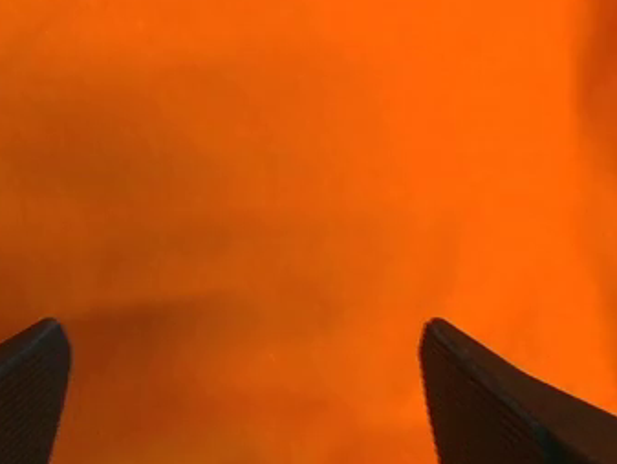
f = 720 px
Counting only the direction the gripper points, the cloth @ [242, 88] is ahead of the jaw tips by 68 mm.
